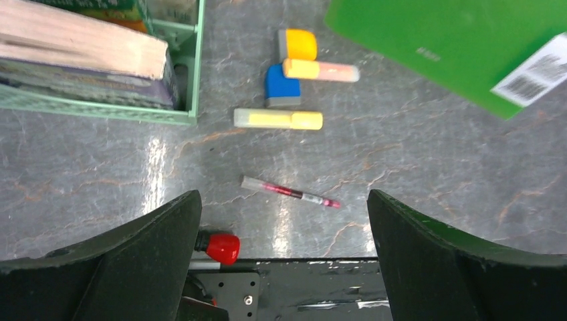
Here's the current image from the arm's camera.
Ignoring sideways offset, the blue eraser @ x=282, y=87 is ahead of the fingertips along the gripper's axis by 0.222 m.
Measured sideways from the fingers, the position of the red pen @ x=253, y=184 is 0.042 m to the left.
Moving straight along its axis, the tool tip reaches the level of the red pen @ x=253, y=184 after 0.131 m.
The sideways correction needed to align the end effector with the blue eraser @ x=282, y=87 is 0.004 m to the left.
